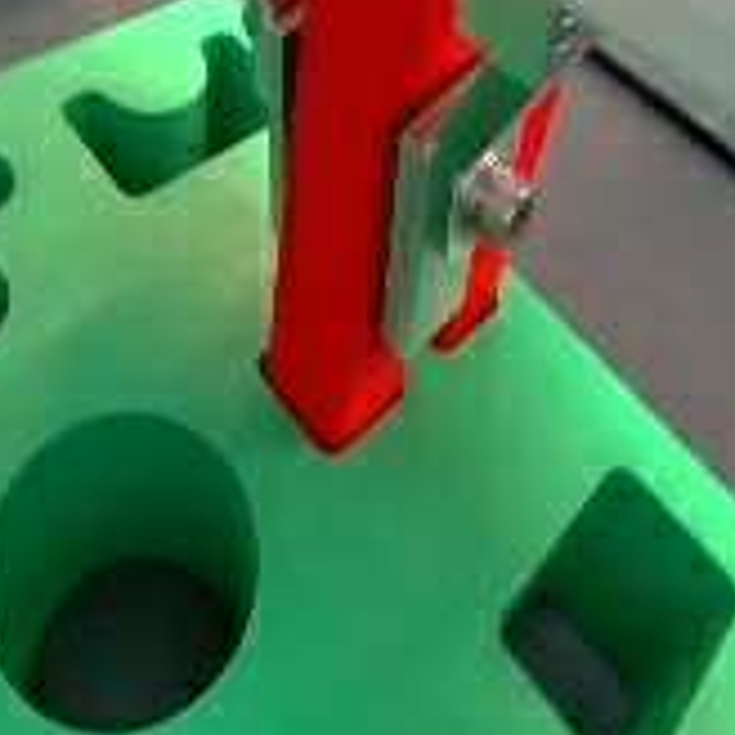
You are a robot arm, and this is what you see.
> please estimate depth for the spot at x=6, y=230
Roughly 171mm.
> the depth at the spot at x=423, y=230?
Roughly 123mm.
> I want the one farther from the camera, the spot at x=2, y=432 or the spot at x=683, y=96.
The spot at x=683, y=96.
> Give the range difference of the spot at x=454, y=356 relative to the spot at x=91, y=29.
Roughly -119mm.
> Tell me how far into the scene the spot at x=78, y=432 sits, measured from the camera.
Roughly 148mm.
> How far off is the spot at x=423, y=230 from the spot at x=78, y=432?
Roughly 81mm.
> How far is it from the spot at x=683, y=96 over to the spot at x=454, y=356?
Roughly 240mm.
